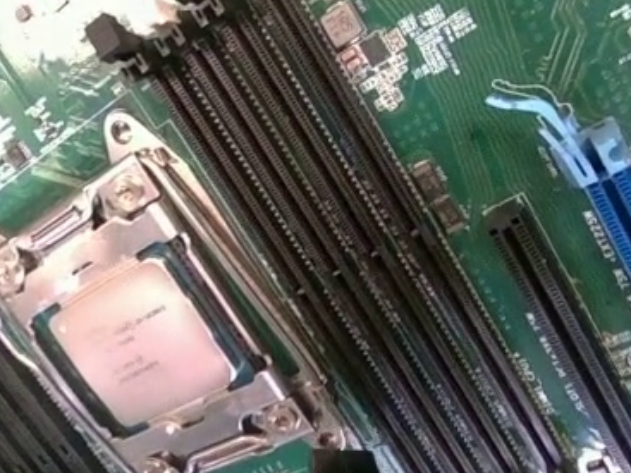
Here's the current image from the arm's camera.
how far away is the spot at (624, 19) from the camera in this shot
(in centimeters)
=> Along the camera's viewing axis, the spot at (624, 19) is 13.0cm out.
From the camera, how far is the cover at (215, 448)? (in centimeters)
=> In camera coordinates, the cover at (215, 448) has a depth of 18.0cm.
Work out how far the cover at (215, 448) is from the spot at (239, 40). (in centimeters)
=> The distance separating the cover at (215, 448) and the spot at (239, 40) is roughly 10.6cm.
